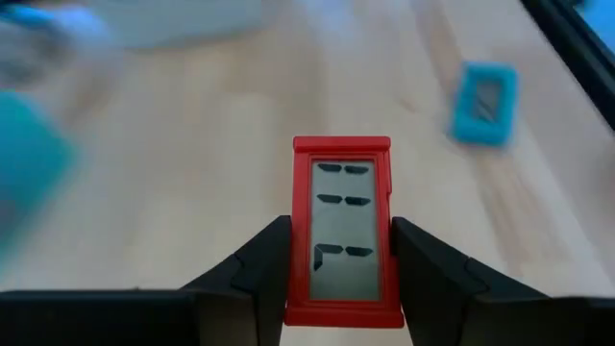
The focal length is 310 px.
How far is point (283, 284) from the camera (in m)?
0.085
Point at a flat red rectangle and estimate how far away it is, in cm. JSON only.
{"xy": [342, 231], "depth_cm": 9.7}
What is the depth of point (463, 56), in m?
0.269
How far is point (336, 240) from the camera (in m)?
0.096
